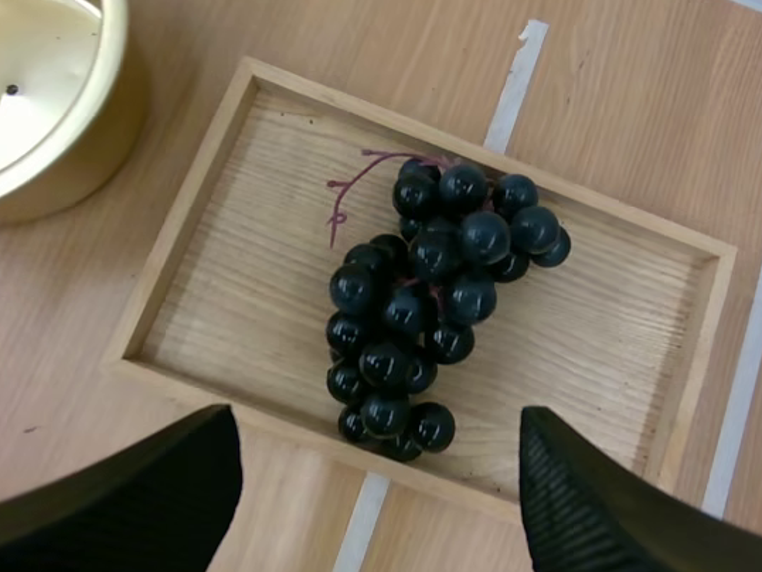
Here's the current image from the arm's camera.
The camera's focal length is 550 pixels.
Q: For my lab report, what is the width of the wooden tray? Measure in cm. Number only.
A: 15.8
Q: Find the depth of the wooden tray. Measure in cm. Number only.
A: 27.5
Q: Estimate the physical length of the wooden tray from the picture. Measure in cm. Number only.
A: 26.0
